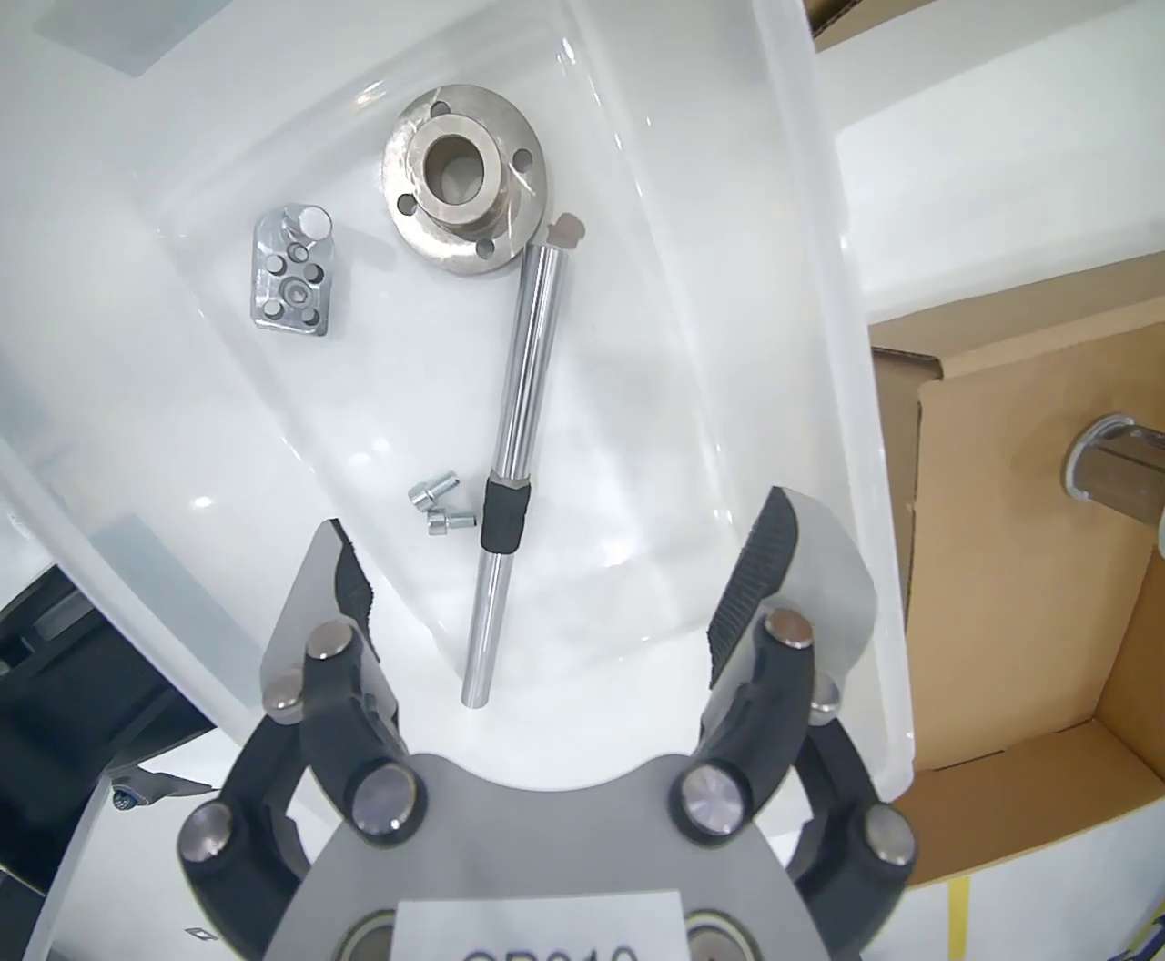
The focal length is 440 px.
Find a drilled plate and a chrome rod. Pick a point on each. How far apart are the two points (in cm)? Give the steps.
Drilled plate: pixel (292, 273), depth ≈ 16.1 cm
Chrome rod: pixel (518, 390), depth ≈ 18.1 cm
Gap across the image ≈ 9.3 cm
Depth gap = 18.1 − 16.1 = 2.0 cm
Distance = √(gap across the image² + depth gap²) = √(9.3² + 2.0²) = 9.5 cm
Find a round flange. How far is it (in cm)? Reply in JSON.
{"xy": [466, 197], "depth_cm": 14.9}
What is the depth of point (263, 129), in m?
0.145
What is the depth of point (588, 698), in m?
0.260
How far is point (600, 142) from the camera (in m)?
0.149
